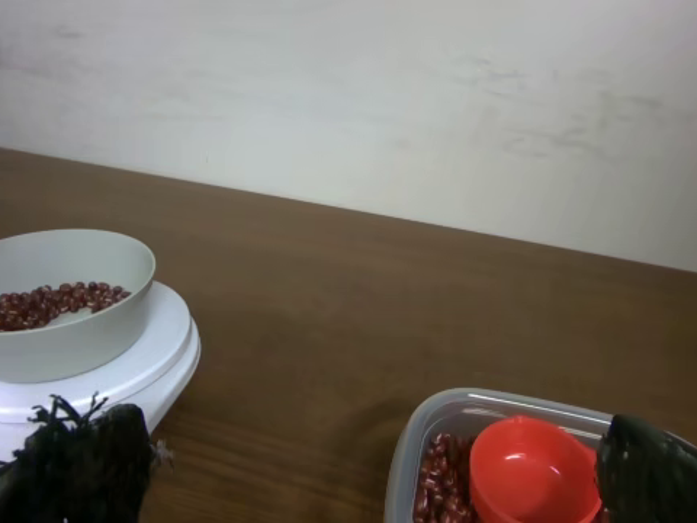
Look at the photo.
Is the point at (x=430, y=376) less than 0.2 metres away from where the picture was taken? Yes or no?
No.
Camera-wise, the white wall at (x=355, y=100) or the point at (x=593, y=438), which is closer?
The point at (x=593, y=438).
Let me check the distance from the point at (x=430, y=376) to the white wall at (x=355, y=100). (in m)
Approx. 0.363 metres.
